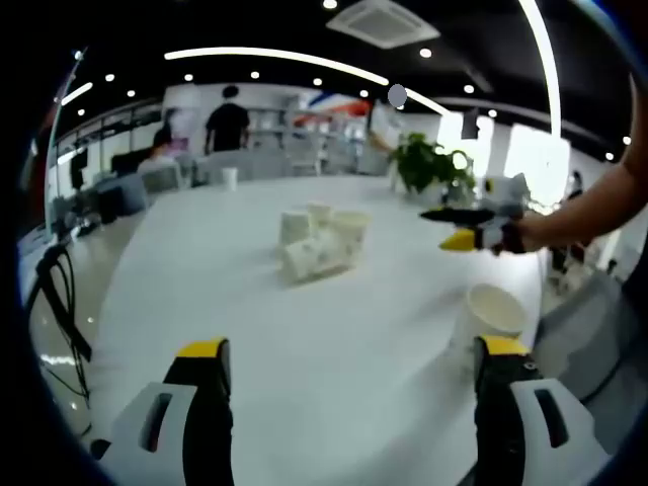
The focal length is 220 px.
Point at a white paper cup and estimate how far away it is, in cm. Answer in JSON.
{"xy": [296, 222], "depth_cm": 35.0}
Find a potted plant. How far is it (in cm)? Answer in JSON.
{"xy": [426, 169], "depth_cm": 76.7}
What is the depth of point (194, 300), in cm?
24.7
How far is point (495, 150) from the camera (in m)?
3.783
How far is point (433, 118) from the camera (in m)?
4.765
